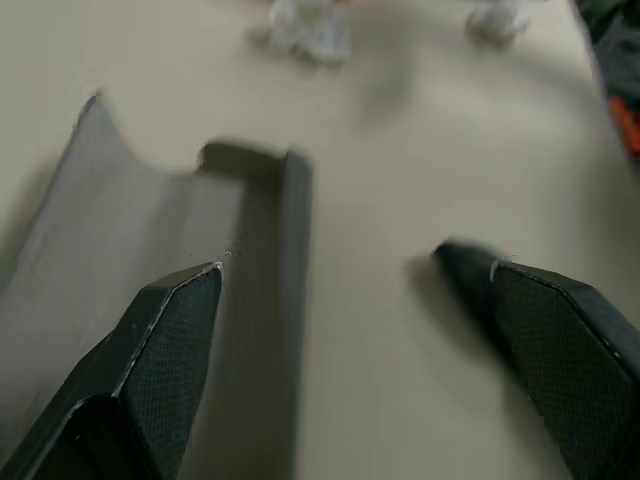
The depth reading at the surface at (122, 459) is 5.8 cm.
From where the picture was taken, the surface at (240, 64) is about 27.5 cm away.
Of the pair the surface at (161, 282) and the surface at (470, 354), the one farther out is the surface at (470, 354).
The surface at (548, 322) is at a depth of 7.6 cm.
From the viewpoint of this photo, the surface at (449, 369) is 18.1 cm away.
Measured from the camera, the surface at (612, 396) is 6.0 cm away.
